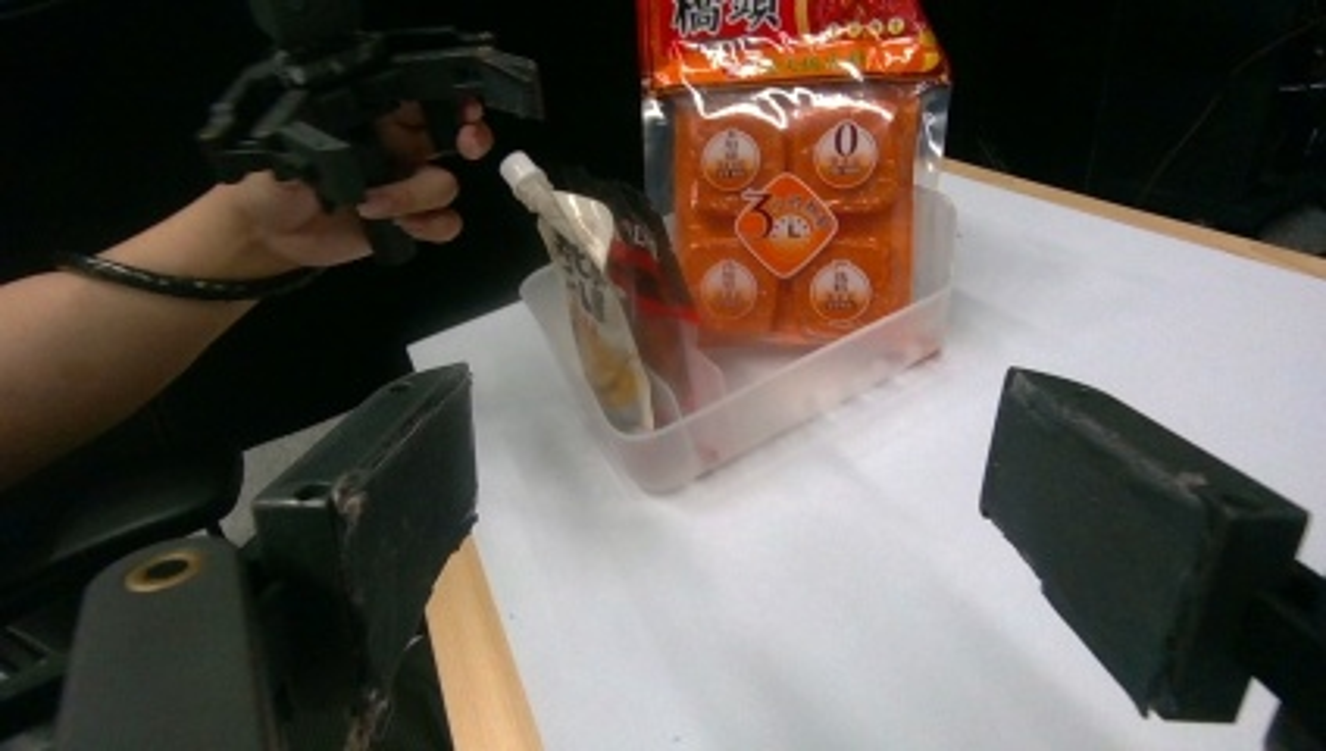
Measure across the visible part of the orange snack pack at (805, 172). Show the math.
Physical size: about 17.7 cm
Edge pixels: (645, 172), (936, 172)
Apparent size = 936 - 645 = 291 px
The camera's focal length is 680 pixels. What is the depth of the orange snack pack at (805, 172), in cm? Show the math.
Distance from the camera = focal length * physical size / apparent size = 680 * 17.7 / 291 = 41.4 cm
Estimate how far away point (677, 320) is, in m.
0.335
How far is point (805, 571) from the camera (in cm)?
31.6
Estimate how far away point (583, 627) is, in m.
0.317
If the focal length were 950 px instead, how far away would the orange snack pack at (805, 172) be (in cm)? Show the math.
Distance from the camera = focal length * physical size / apparent size = 950 * 17.7 / 291 = 57.8 cm
